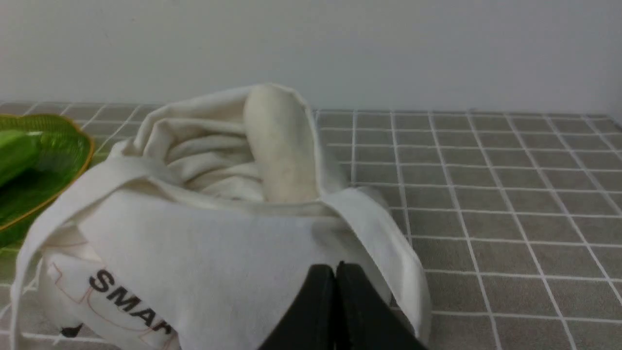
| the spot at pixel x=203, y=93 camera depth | 22.2 in |
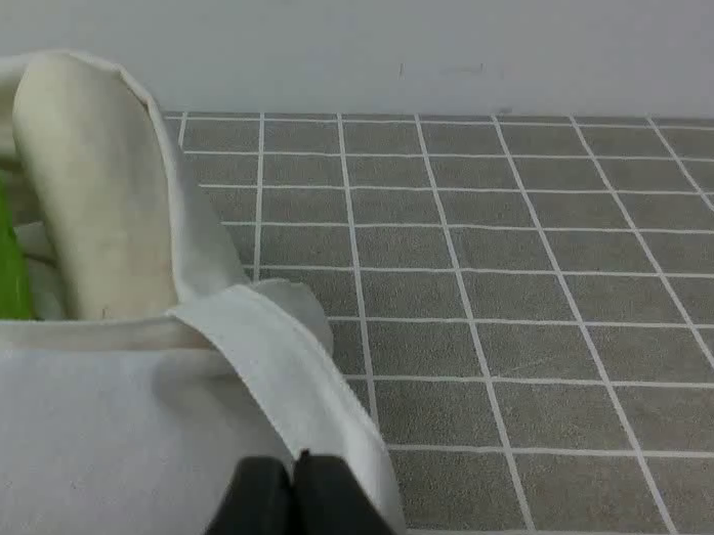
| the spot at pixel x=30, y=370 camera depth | 7.0 in |
